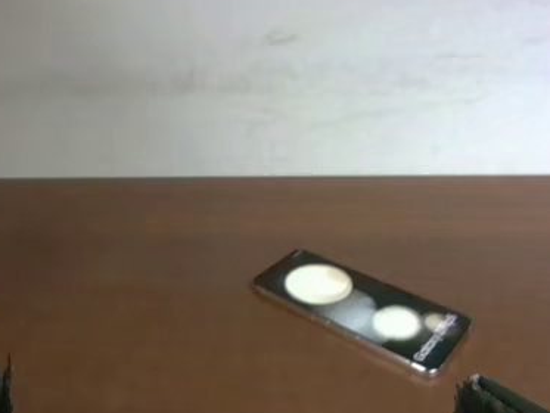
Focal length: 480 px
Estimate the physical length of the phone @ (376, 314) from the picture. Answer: 16.7 cm.
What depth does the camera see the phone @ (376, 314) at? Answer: 37.2 cm.
